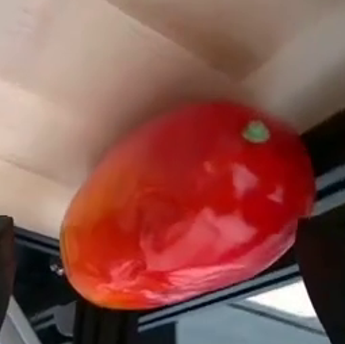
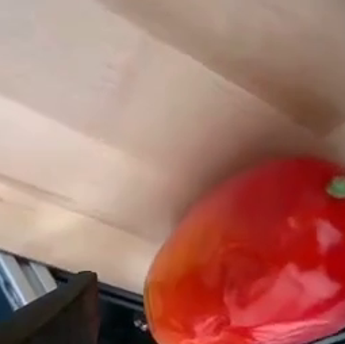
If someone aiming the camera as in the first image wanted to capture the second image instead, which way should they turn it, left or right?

Left

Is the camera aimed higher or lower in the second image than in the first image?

Higher

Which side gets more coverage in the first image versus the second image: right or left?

Right

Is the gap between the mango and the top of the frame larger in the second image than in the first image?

Yes

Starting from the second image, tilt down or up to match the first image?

Down

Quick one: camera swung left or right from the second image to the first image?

Right

